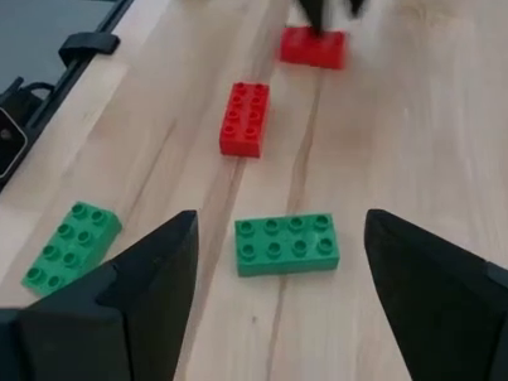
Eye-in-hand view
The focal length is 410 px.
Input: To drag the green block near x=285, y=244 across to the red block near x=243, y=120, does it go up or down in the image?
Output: up
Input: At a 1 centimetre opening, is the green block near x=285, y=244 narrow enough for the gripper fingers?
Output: no
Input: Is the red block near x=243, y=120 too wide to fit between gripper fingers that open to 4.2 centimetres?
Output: no
